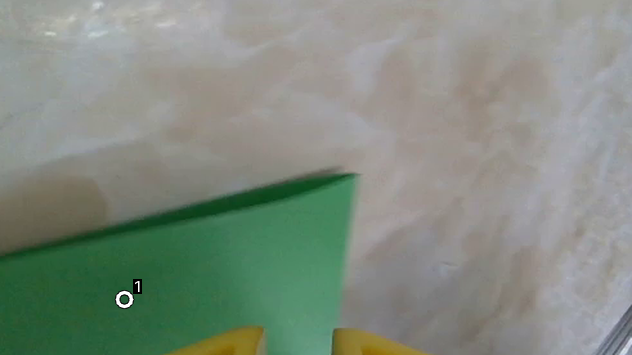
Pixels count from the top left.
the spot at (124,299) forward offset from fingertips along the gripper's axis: 1.1 centimetres
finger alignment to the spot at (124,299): 3.5 centimetres to the left / 0.3 centimetres up
